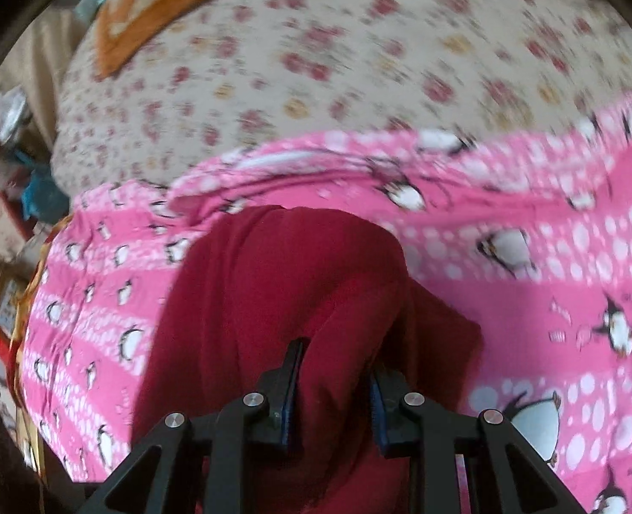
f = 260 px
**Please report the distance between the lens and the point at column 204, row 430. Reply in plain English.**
6.0 cm, roughly.

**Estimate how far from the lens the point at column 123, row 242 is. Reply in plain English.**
It's roughly 40.3 cm from the lens.

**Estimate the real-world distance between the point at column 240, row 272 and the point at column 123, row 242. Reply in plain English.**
Estimated: 42.9 cm.

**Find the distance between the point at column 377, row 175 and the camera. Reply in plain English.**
Roughly 21.8 cm.

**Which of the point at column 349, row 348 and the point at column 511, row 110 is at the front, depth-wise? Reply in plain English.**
The point at column 349, row 348 is the nearer one.

